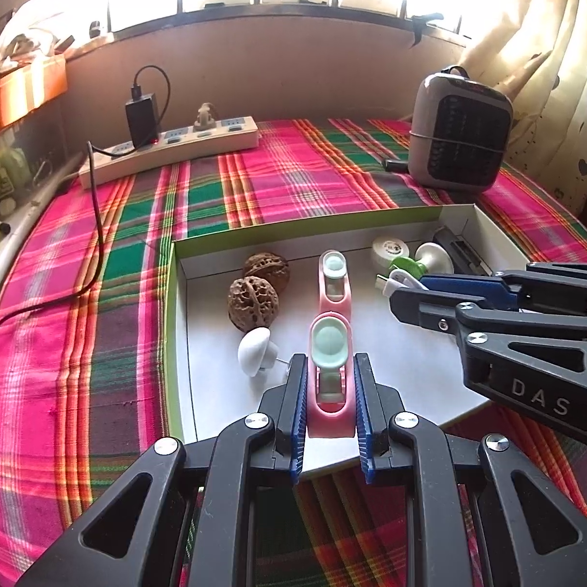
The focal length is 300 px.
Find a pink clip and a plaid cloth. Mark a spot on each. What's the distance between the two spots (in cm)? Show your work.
Pink clip: pixel (330, 380), depth ≈ 10.6 cm
Plaid cloth: pixel (96, 426), depth ≈ 11.6 cm
Offset across the image ≈ 13.9 cm
Depth offset = 11.6 - 10.6 = 1.0 cm
Distance = √(offset across the image² + depth offset²) = √(13.9² + 1.0²) = 13.9 cm
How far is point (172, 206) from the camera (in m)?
0.252
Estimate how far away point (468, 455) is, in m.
0.065
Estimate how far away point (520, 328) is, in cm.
8.8
